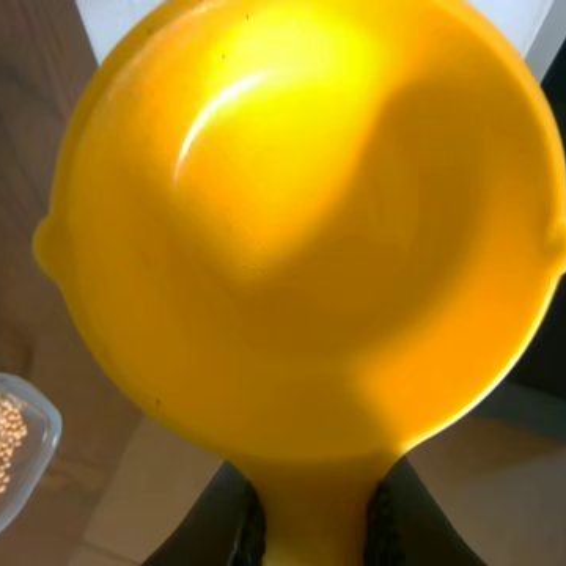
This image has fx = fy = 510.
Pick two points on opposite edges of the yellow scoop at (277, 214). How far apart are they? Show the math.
True size: about 7.3 cm
Edges: (96, 74), (496, 384)
Apparent size = sqrt((496 - 96)^2 + (384 - 74)^2) = 506 px
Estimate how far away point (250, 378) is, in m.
0.085
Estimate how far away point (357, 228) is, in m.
0.091
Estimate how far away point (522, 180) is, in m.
0.076
